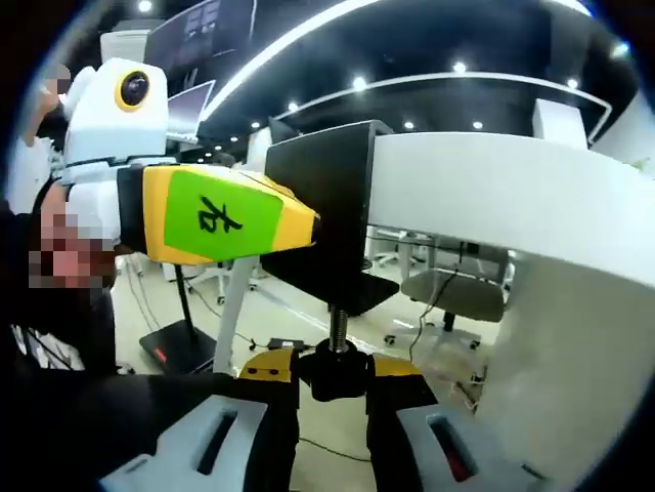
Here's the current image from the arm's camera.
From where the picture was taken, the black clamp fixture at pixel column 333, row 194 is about 0.06 m away.
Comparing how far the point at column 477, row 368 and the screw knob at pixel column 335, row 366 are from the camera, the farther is the point at column 477, row 368.
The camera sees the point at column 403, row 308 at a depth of 1.62 m.
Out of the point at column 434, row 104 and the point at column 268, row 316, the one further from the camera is the point at column 434, row 104.
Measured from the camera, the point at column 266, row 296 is 1.63 m away.
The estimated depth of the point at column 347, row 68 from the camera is 2.42 m.
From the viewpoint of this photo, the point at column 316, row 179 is 0.06 m away.
